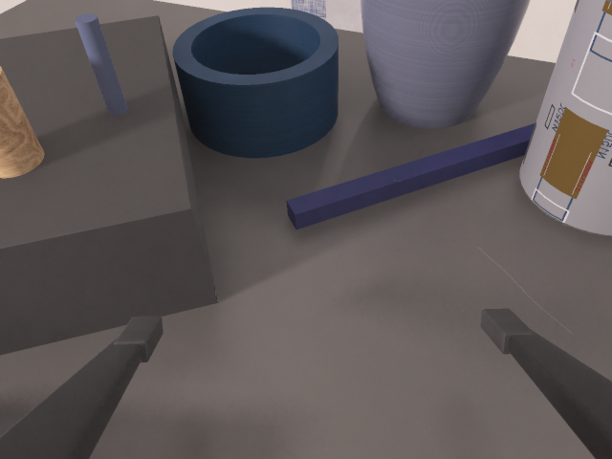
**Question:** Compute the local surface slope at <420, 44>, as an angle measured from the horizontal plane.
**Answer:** 83°

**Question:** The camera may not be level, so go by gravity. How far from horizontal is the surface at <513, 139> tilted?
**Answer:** 1°

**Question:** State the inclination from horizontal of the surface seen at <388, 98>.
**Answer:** 73°

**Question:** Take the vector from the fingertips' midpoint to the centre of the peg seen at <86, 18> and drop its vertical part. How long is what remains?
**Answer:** 137 mm

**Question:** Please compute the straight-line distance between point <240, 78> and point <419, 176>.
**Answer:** 108 mm

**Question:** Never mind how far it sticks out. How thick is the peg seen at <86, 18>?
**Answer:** 9 mm

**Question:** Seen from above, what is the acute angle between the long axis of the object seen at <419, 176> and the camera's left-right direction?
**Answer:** 23°

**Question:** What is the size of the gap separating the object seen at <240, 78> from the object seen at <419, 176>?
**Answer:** 48 mm

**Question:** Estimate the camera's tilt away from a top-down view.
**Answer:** 44°

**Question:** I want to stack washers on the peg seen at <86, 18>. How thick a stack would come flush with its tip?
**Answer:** 43 mm

